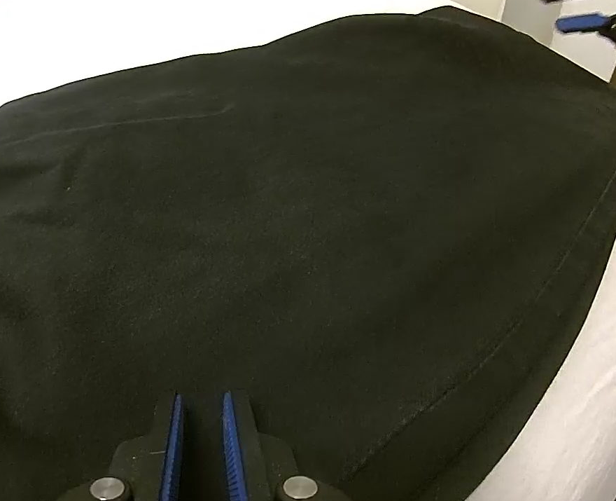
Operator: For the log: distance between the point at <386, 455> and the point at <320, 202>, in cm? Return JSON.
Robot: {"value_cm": 9.9}
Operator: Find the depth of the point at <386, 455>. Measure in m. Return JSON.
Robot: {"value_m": 0.112}
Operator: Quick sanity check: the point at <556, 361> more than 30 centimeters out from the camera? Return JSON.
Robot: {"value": false}
